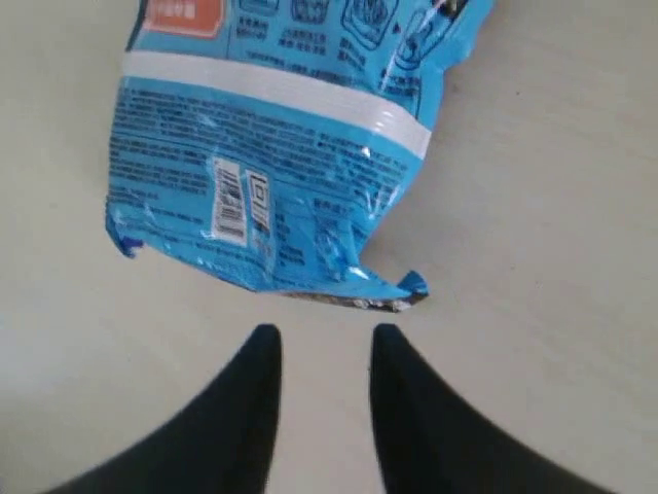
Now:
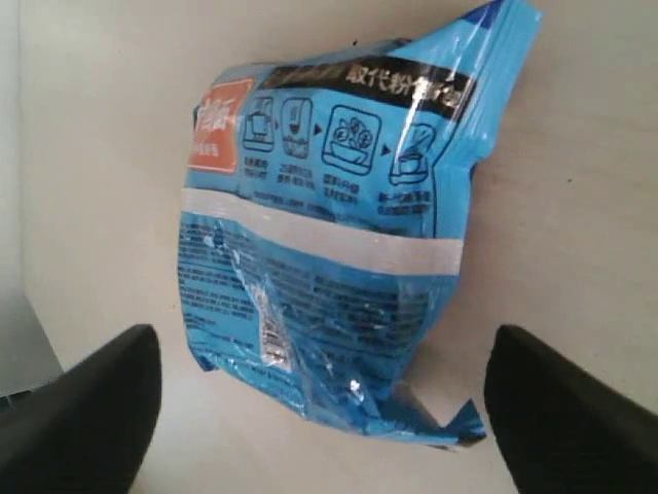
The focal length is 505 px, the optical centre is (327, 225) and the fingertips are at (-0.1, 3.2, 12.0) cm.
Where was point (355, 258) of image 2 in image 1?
[362, 121]
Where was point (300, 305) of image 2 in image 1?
[300, 159]
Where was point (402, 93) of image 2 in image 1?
out of view
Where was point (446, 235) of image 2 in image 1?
[423, 122]
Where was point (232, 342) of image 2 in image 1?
[176, 216]
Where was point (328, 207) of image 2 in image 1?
[339, 72]
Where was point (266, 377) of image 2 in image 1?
[214, 252]
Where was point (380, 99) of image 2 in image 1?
out of view
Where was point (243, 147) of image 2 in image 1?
[235, 7]
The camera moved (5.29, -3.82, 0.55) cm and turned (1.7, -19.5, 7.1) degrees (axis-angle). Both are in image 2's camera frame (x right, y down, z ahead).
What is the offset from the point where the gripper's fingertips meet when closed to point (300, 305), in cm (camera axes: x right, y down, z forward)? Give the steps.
Same point in image 1: (300, 159)
Lens distortion: small
Corrected for the turn = (300, 159) rotated by (-1.7, 19.5, -7.1) degrees = (468, 165)
Disparity in x = 468 - 300 = 168 px
Pixels from centre = 468 - 327 = 141 px
Depth = (focal length * move right - pixels from centre * move ahead) / disparity = (505 * 5.29 - 141 * 0.55) / 168 = (2671.45 - 77.55) / 168 = 2593.9 / 168 = 15.4 cm
Right of the camera = (x - centre x) * depth / focal length = (300 - 327) * 15.4 / 505 = -0.8 cm
Down from the camera = (y - centre y) * depth / focal length = (305 - 225) * 15.4 / 505 = 2.4 cm
From the fingertips = (right, down, depth) - fingertips = (-0.8, 2.4, 15.4) - (-0.1, 3.2, 12.0) = (-0.7, -0.8, 3.4) cm
If I closed now, would that point be between the fingertips? no
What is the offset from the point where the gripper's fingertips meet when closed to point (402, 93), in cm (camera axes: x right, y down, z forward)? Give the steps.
Same point in image 1: out of view, so can't triangulate
Depth by eye: about 12.8 cm
Right of the camera = (x - centre x) * depth / focal length = (402 - 327) * 12.8 / 505 = 1.9 cm
Down from the camera = (y - centre y) * depth / focal length = (93 - 225) * 12.8 / 505 = -3.3 cm
From the fingertips = (right, down, depth) - fingertips = (1.9, -3.3, 12.8) - (-0.1, 3.2, 12.0) = (2.0, -6.5, 0.8) cm
If I closed now, would that point be between the fingertips? no
